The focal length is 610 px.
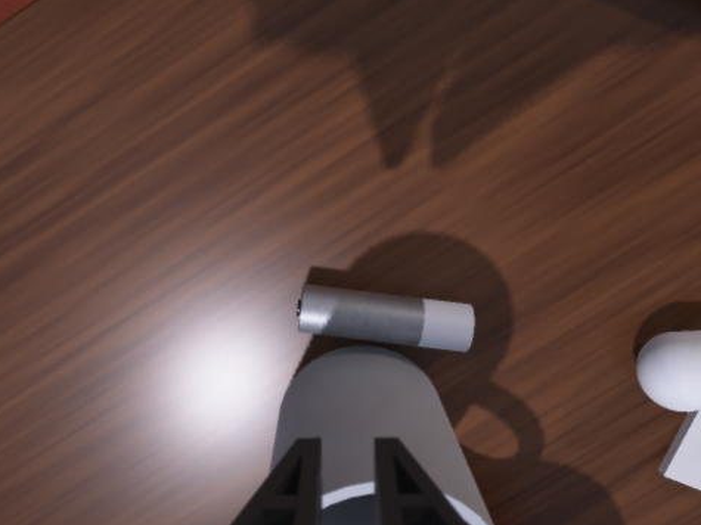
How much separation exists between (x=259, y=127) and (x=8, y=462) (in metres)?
0.170

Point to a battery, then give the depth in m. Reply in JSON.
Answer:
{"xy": [385, 317], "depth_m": 0.224}

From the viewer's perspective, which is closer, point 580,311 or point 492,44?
point 492,44

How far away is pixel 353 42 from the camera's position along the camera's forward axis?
0.220m

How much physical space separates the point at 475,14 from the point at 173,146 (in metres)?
0.123

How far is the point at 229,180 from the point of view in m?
0.229

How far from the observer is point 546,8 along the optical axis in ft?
0.723

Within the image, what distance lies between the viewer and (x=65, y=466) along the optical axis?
25.1 cm

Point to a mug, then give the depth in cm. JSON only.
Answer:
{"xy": [347, 423], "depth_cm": 18.2}

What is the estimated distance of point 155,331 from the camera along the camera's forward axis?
0.241m

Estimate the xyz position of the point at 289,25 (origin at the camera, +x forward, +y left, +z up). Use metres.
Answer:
(0.218, 0.022, 0.087)

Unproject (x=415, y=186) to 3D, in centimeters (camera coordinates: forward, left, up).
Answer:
(23.2, -2.5, 2.9)

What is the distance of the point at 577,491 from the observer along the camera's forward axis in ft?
0.863

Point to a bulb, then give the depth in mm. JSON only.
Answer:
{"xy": [694, 362], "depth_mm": 223}

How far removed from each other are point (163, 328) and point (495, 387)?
13.6cm

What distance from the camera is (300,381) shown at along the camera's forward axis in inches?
9.26

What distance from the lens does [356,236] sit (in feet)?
0.773
